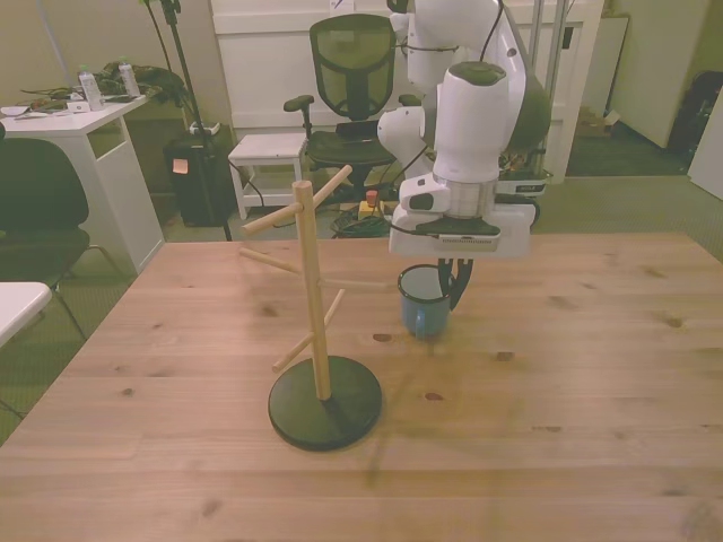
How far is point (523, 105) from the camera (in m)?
0.596
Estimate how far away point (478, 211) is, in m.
0.581
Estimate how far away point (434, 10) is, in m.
0.689
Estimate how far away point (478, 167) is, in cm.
55.2
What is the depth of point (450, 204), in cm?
57.9
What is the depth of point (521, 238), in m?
0.620
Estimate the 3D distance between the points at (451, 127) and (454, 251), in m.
0.179
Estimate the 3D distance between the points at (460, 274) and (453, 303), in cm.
5.2
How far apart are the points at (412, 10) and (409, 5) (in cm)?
2.0
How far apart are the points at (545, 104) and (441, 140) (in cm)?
16.5
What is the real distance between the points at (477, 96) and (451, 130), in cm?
4.7
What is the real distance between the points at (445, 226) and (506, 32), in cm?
31.0
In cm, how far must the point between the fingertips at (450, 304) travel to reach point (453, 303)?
1.6
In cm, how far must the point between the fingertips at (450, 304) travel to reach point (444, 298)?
2.4
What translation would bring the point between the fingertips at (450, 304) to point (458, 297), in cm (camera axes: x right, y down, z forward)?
0.8, -1.2, -2.1
